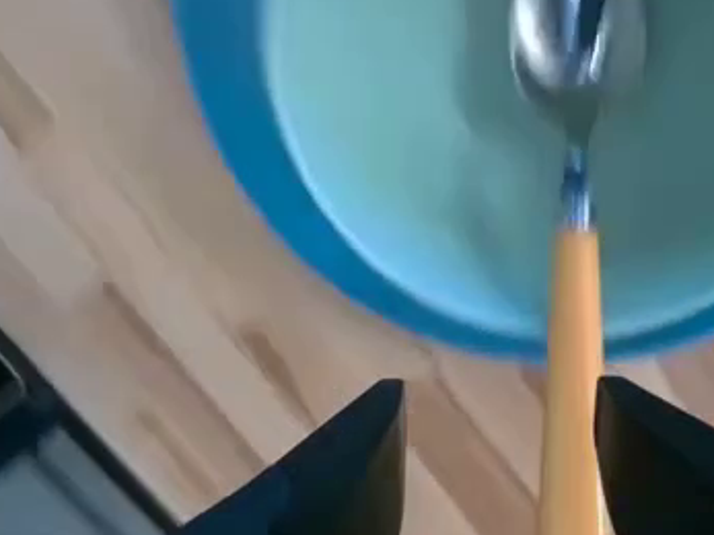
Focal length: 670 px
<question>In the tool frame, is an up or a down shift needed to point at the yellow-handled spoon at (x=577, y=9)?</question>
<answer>Up.</answer>
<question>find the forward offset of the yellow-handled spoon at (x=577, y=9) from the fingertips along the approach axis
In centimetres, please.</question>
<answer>Roughly 12.1 cm.</answer>
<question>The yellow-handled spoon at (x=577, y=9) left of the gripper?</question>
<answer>No.</answer>
